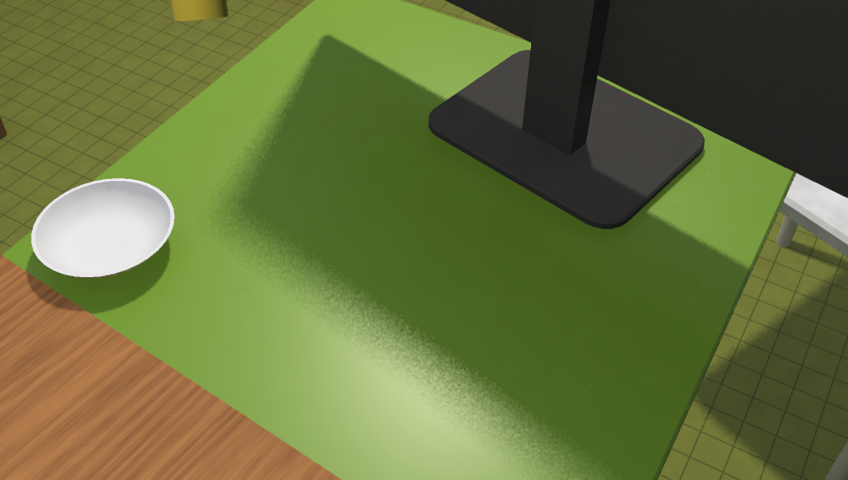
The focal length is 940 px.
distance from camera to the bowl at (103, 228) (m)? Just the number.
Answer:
0.789
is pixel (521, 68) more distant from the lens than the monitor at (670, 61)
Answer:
yes
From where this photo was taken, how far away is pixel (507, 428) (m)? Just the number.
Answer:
0.661
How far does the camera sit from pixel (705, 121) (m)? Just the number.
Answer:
0.758
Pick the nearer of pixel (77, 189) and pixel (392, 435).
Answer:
pixel (392, 435)
